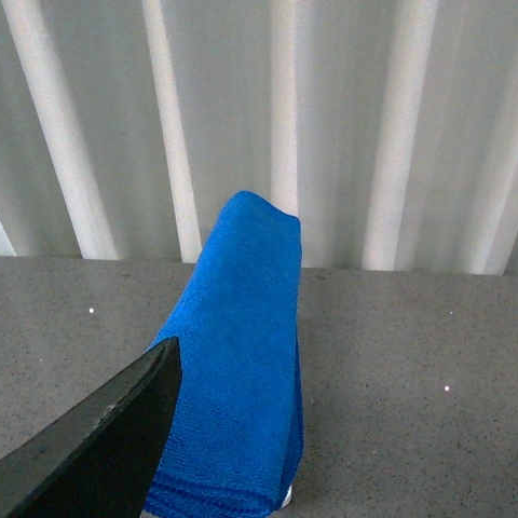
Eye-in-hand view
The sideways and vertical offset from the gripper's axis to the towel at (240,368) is 0.06 metres to the left and 0.14 metres down.
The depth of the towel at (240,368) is 0.30 metres.
